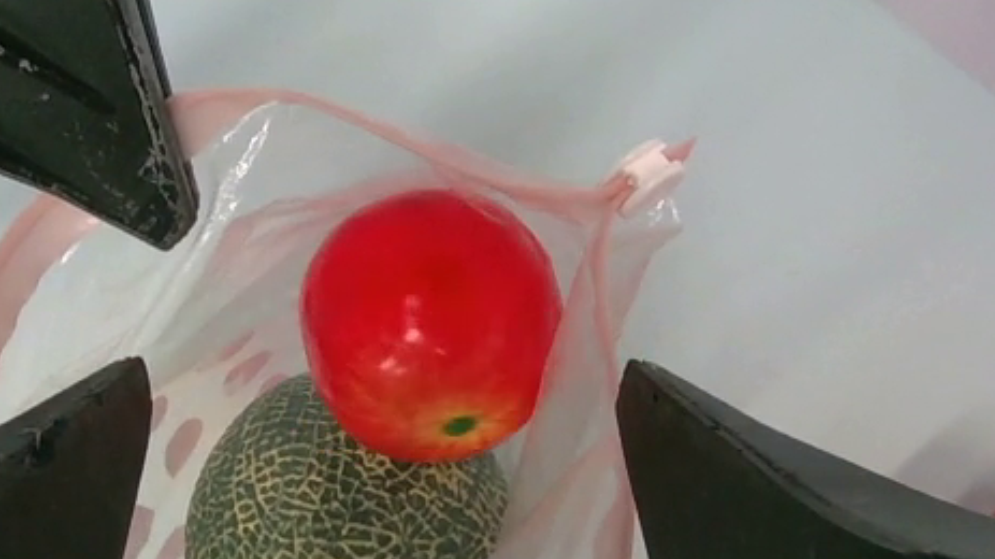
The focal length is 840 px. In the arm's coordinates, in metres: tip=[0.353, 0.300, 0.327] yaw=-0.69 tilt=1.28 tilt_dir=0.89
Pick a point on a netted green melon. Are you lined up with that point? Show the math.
Netted green melon: at (338, 525)
Going straight down, the gripper lands at: (393, 464)
Error right in the image ≈ -0.017 m
Error up in the image ≈ -0.018 m
Image right, in the arm's axes = (cos(yaw), sin(yaw)) = (cos(-0.69), sin(-0.69)) = (0.771, -0.637)
Image up, in the arm's axes = (-sin(yaw), cos(yaw)) = (0.637, 0.771)
Move = error right × image right + error up × image up = -0.017 × (0.771, -0.637) + (-0.018) × (0.637, 0.771) = (-0.025, -0.003) m
Target = tip + move = (0.353, 0.300) + (-0.025, -0.003) = (0.328, 0.297) m
Length of the move = √((-0.025)² + (-0.003)²) = 0.025 m
Lined up (within 0.02 m)? 0.025 ≥ 0.02, so no
